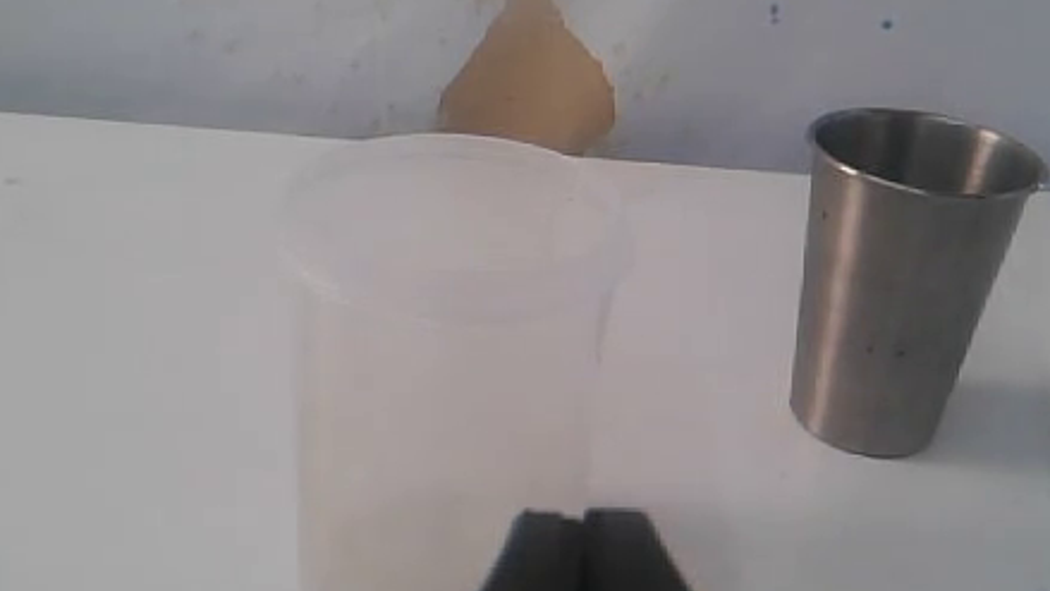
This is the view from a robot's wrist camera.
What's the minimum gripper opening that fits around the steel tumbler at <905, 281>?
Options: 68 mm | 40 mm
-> 68 mm
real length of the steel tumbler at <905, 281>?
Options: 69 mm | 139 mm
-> 139 mm
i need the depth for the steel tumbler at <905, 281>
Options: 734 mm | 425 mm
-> 425 mm
